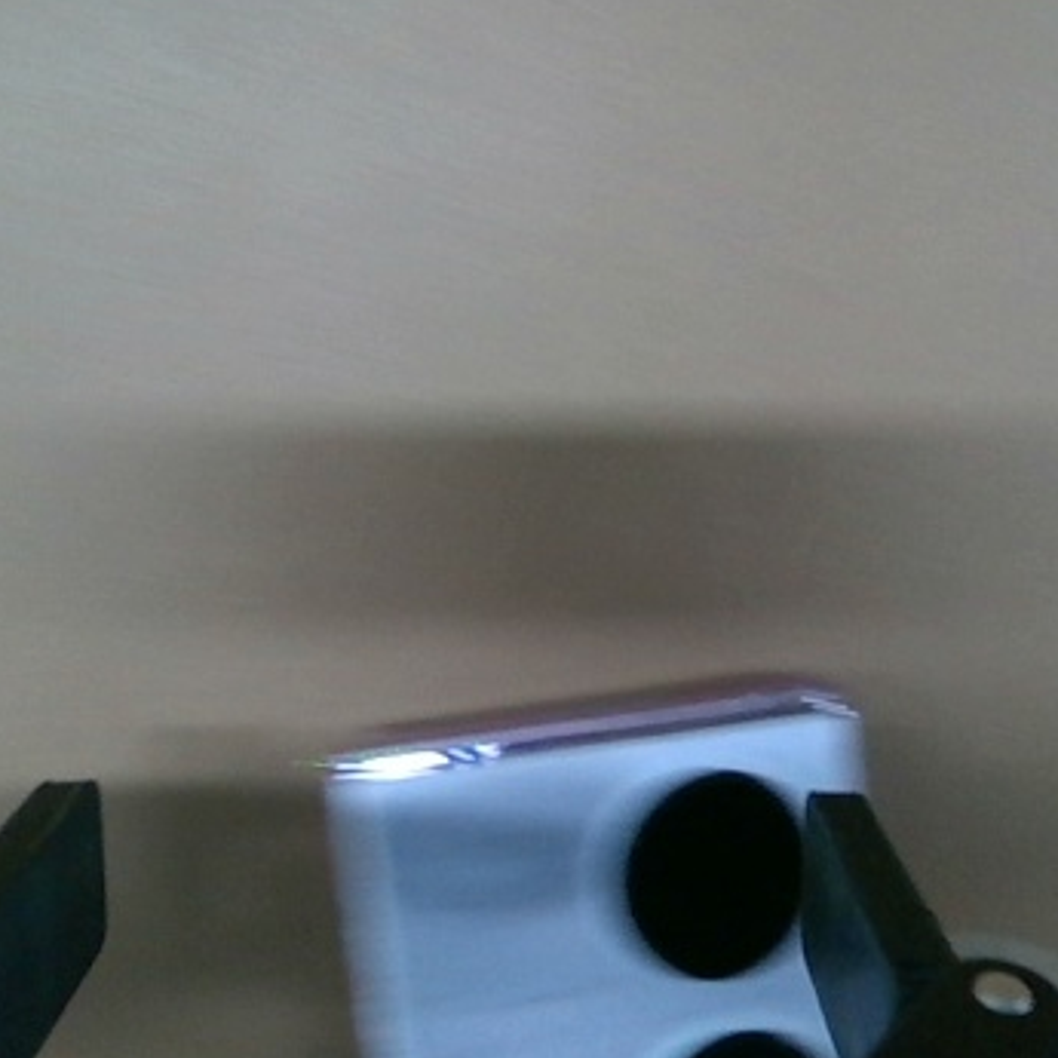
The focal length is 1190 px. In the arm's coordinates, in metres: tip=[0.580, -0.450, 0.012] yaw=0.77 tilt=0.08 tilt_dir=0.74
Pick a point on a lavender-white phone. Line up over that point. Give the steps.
Lavender-white phone: at (568, 887)
Spot straight below the gripper: (456, 813)
Offset right in the picture ≈ 0.016 m
Offset up in the picture ≈ -0.011 m
Picture right, in the arm's axes = (cos(yaw), sin(yaw)) = (cos(0.77), sin(0.77)) = (0.718, 0.696)
Picture up, in the arm's axes = (-sin(yaw), cos(yaw)) = (-0.696, 0.718)
Move = offset right · picture right + offset up · picture up = 0.016 · (0.718, 0.696) + (-0.011) · (-0.696, 0.718) = (0.019, 0.003) m
Goal = tip + move = (0.580, -0.450) + (0.019, 0.003) = (0.599, -0.447) m
Length of the move = √(0.019² + 0.003²) = 0.019 m
Already lined up (within 0.02 m)? 0.019 < 0.02, so yes
